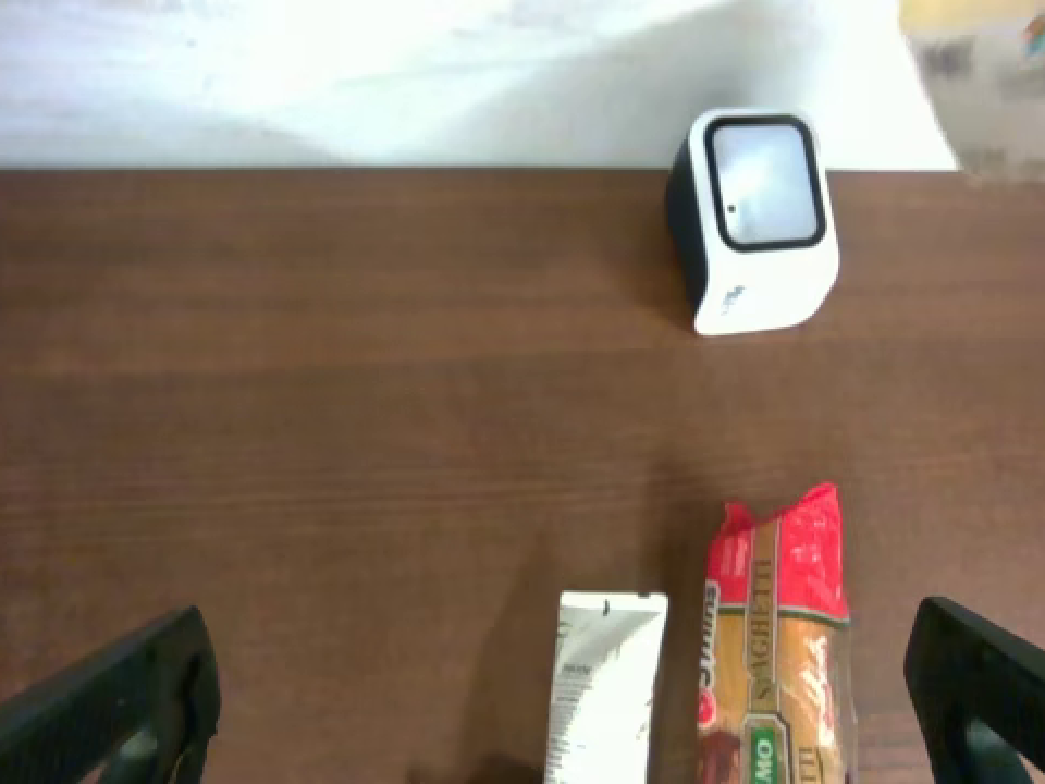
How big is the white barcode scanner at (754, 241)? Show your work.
Physical size ≈ 14.4 cm
Edge pixels: (729, 109), (771, 327)
Apparent size = √((771 − 729)² + (327 − 109)²) = 222 px
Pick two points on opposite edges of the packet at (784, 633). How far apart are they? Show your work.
Physical size ≈ 7.1 cm
Edge pixels: (704, 633), (845, 633)
Apparent size = 845 − 704 = 141 px
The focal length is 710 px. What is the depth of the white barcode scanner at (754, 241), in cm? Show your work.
Depth = focal length × physical size / apparent size = 710 × 14.4 / 222 = 46.1 cm
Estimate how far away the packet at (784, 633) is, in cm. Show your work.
Depth = focal length × physical size / apparent size = 710 × 7.1 / 141 = 35.8 cm
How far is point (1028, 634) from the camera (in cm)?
43.3
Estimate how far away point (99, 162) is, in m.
0.46
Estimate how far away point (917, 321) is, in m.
0.52
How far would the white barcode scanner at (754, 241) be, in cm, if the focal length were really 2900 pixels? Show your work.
Depth = focal length × physical size / apparent size = 2900 × 14.4 / 222 = 188.1 cm
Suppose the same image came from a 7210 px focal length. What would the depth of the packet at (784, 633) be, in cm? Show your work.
Depth = focal length × physical size / apparent size = 7210 × 7.1 / 141 = 363.1 cm
